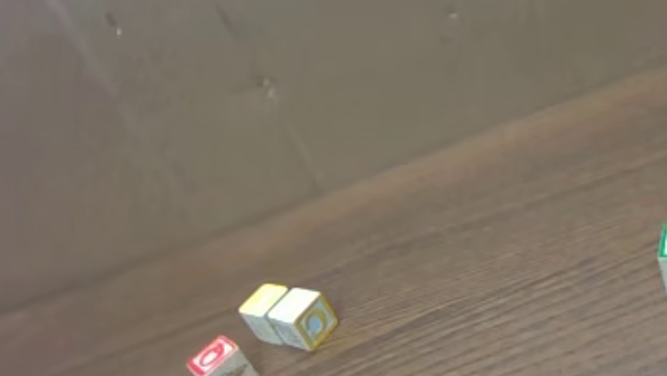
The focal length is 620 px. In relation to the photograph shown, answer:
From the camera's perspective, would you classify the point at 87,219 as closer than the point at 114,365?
No

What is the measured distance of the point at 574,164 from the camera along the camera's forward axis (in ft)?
1.590

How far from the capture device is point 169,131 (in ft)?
2.172

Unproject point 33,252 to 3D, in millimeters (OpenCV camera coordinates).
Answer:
(-331, 73, 756)

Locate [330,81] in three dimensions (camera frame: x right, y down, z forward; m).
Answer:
(0.000, -0.103, 0.616)

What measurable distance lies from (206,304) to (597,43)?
43.6 centimetres

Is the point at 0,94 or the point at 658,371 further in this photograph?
the point at 0,94

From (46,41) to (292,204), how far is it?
10.88 inches

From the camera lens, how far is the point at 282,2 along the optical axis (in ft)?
1.924

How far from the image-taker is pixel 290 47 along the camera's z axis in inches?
23.81

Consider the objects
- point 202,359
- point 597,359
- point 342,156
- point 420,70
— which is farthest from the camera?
point 342,156

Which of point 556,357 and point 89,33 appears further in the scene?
point 89,33

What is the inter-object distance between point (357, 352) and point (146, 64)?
1.205 ft

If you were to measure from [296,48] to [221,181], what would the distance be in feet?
0.552

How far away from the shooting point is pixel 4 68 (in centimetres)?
65.2

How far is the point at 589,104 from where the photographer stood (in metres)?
0.561

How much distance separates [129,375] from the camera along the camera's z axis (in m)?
0.535

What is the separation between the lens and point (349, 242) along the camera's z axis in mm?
552

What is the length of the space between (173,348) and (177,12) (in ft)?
0.988

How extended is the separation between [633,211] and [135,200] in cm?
51.4

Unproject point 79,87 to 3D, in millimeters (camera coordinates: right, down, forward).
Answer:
(-242, -97, 651)

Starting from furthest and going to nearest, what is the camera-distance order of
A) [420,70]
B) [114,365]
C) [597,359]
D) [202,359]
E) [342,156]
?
[342,156] → [420,70] → [114,365] → [202,359] → [597,359]

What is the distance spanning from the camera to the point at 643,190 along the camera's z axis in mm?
411
